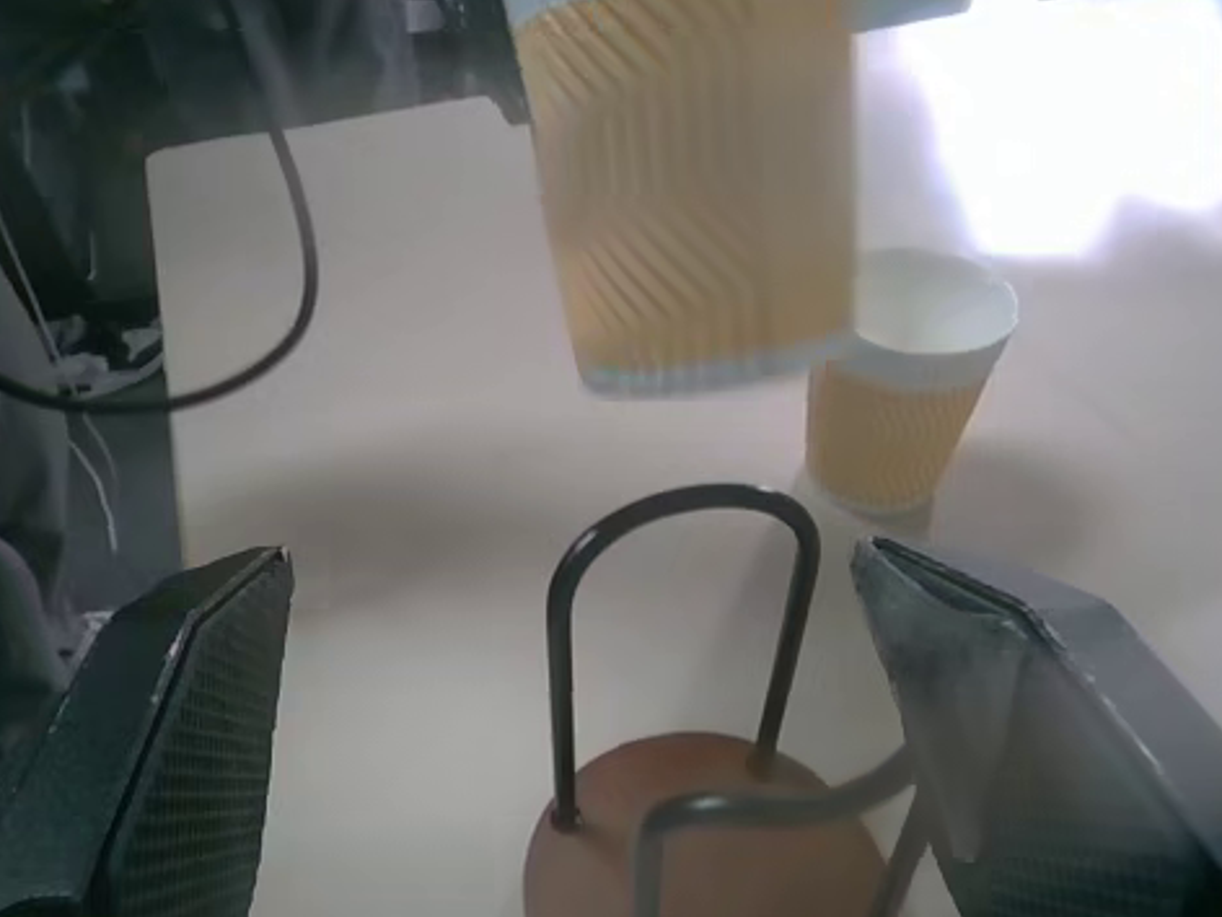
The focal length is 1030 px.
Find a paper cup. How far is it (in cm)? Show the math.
Pixel: (889, 407)
Endpoints: (838, 501), (957, 257)
Apparent size = √((957 - 838)² + (501 - 257)²) = 271 px
Physical size ≈ 10.0 cm
Distance from the camera = focal length · physical size / apparent size = 1030 · 10.0 / 271 = 38.0 cm
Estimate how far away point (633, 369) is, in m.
0.178
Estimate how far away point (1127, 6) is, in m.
0.768
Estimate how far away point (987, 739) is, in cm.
7.9
